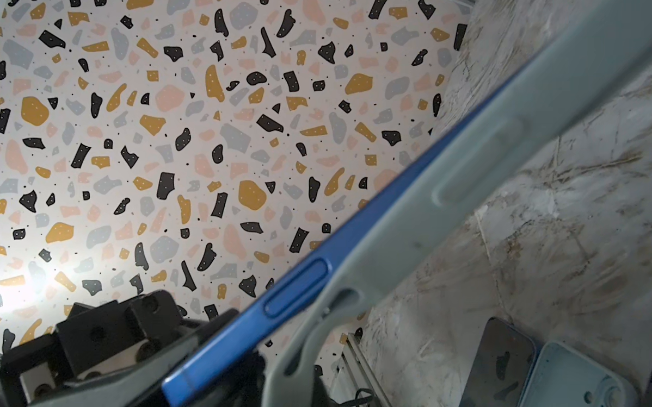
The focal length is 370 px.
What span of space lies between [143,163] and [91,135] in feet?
0.418

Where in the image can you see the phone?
(295, 296)

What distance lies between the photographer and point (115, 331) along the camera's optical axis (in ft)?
0.515

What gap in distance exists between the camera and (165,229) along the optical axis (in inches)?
29.80

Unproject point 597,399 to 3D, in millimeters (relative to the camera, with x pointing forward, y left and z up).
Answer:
(279, -182, -124)

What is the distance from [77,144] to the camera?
2.399ft

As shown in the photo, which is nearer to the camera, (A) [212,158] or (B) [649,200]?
(B) [649,200]

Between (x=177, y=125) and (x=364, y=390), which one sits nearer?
(x=364, y=390)

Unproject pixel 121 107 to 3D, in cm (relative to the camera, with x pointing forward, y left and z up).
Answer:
(74.1, 44.7, 19.6)

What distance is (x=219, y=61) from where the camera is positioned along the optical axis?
2.501 feet

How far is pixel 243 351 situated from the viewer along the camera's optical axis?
8.2 cm

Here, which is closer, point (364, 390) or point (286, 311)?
point (286, 311)

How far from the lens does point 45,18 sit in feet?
2.349

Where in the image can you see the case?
(589, 69)

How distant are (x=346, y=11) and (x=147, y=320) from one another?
0.778 metres

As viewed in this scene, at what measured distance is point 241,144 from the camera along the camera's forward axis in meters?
0.774

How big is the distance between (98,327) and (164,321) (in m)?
0.029

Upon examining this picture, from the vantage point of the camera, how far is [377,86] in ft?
2.632
